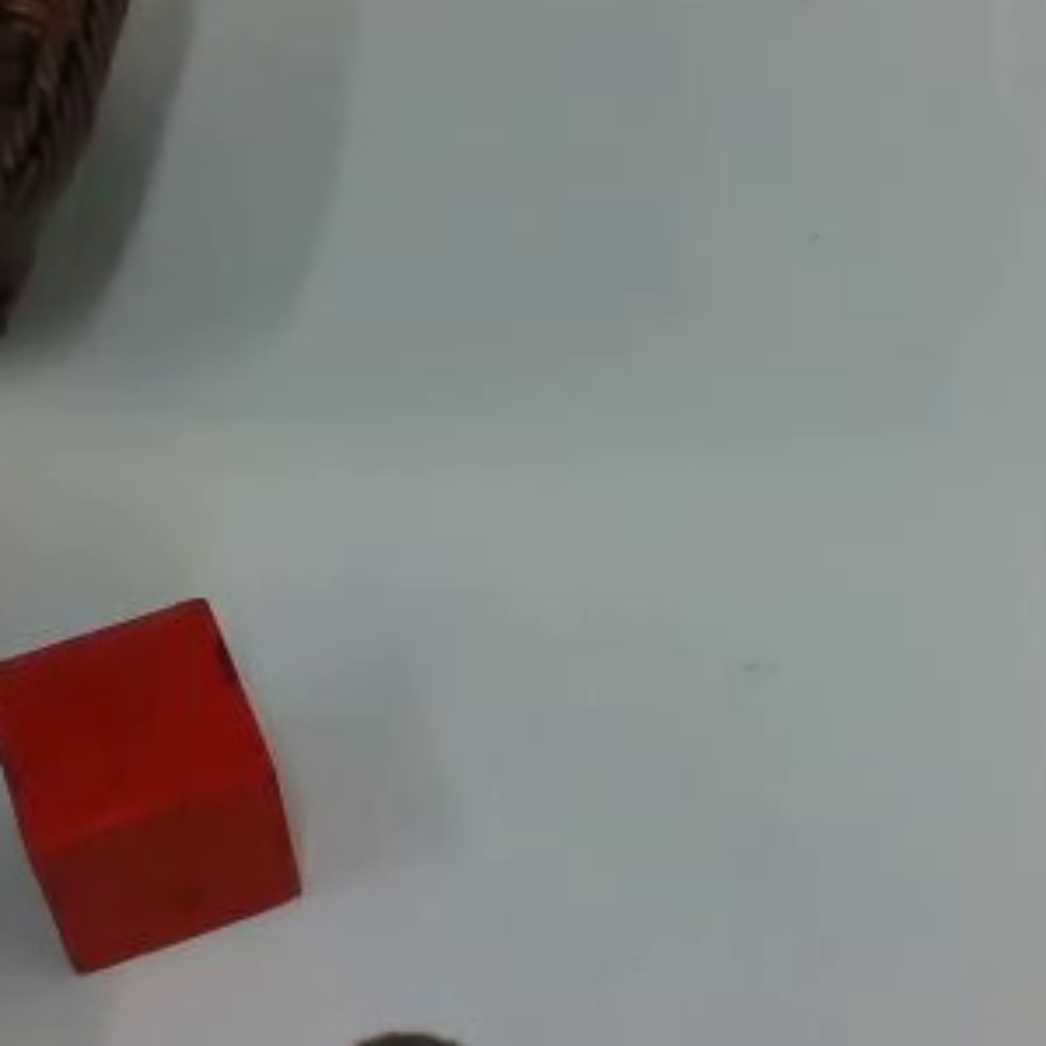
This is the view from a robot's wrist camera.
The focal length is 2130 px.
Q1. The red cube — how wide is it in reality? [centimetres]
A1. 4.9 cm

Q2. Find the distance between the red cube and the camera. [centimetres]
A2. 41.1 cm

